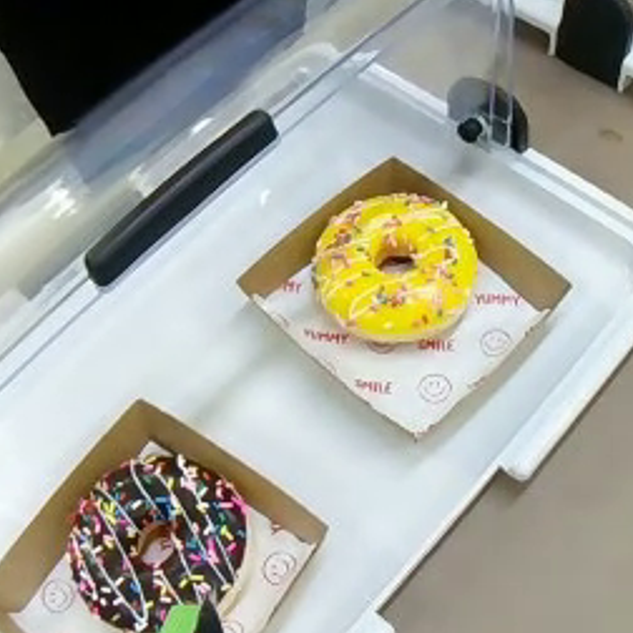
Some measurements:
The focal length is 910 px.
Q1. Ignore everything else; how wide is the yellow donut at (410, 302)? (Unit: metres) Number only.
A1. 0.090

